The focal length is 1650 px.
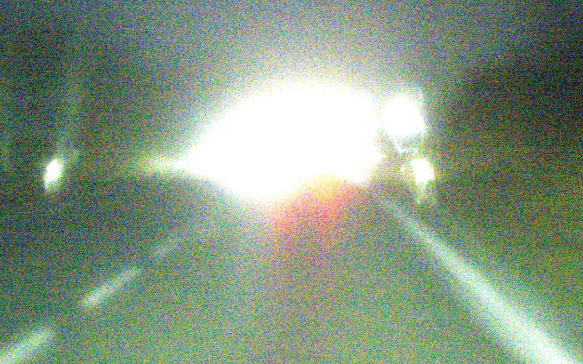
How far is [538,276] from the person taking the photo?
714 inches

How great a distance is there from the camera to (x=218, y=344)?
12.2 meters

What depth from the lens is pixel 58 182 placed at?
137ft

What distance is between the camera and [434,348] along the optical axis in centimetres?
1170

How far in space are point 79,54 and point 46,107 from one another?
6.61ft

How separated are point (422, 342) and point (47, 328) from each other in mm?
2805

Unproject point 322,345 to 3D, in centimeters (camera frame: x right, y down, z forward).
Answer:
(23, 117, 1183)

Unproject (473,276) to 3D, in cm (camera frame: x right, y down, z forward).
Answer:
(201, 103, 1810)

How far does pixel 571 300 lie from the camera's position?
15.9 metres

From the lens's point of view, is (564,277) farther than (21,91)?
No

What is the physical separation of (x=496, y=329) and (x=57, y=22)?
131 feet

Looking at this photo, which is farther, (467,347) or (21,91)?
(21,91)

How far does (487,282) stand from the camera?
17274 mm

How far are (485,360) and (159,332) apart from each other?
2755mm

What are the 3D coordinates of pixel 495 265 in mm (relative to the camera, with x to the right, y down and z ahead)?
(2440, 997, 19729)

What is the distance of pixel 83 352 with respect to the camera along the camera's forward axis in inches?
463

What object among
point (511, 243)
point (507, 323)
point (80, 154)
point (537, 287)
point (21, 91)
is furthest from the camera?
point (21, 91)

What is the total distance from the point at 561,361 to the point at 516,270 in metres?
8.36

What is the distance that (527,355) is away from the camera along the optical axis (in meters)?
11.7

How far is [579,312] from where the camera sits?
14485 mm

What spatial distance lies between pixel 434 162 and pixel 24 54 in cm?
1615

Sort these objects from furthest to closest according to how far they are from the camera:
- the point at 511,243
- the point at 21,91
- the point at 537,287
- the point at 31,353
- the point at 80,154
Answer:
the point at 21,91 > the point at 80,154 > the point at 511,243 > the point at 537,287 > the point at 31,353

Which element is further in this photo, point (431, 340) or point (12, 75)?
point (12, 75)
